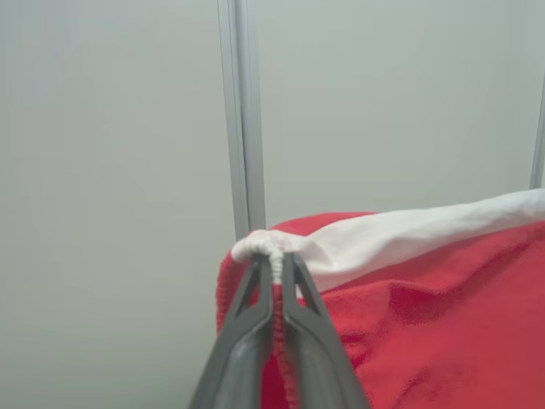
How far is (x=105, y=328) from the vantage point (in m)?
0.57

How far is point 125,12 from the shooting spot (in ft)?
1.80

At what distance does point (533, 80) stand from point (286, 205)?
932 millimetres

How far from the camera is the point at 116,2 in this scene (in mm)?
544

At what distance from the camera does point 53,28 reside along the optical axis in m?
0.51

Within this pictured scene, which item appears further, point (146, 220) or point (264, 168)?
point (264, 168)

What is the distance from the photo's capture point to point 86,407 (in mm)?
566

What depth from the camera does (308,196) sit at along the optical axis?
2.447 ft

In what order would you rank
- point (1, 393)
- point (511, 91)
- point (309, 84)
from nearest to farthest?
point (1, 393), point (309, 84), point (511, 91)

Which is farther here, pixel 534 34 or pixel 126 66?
pixel 534 34

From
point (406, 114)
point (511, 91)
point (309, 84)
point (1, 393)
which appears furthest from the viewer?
point (511, 91)

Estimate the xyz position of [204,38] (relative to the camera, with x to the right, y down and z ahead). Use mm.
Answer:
(-114, -281, 611)

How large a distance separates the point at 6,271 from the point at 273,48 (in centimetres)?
58.1

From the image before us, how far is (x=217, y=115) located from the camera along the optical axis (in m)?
0.63

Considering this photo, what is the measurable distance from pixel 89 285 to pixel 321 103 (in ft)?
1.82

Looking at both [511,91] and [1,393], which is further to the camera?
[511,91]

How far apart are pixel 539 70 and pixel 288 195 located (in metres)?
0.96

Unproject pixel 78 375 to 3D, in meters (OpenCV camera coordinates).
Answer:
(-0.329, 0.288, 0.556)

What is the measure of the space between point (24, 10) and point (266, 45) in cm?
37.4

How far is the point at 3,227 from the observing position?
0.50m

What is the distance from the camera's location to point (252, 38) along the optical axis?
0.65 m

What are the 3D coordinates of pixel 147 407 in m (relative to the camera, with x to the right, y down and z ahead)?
(-0.237, 0.384, 0.616)

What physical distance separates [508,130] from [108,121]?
1094mm
